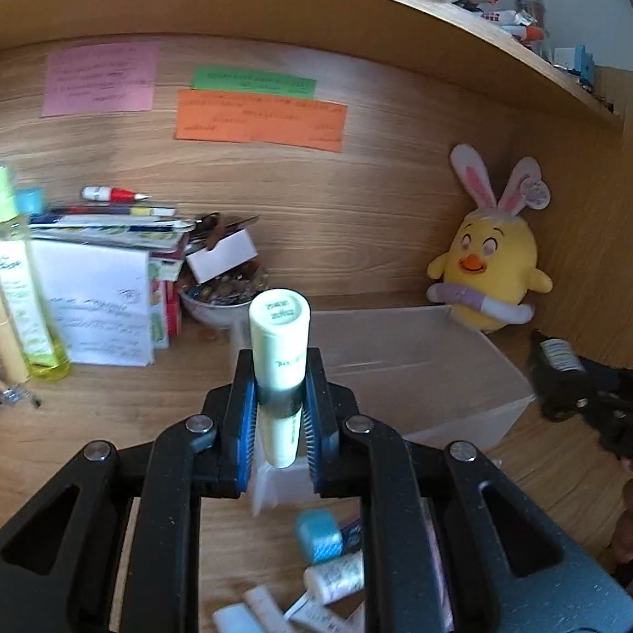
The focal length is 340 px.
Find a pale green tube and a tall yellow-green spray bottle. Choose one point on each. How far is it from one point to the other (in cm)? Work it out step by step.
Pale green tube: at (280, 337), depth ≈ 8.6 cm
Tall yellow-green spray bottle: at (24, 294), depth ≈ 22.3 cm
Difference in the image plane ≈ 21.6 cm
Depth difference = 22.3 − 8.6 = 13.7 cm
Distance = √(difference in the image plane² + depth difference²) = √(21.6² + 13.7²) = 25.6 cm
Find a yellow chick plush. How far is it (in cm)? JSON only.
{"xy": [490, 272], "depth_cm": 39.3}
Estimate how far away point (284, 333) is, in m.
0.085
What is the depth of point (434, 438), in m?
0.200
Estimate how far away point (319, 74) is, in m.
0.357
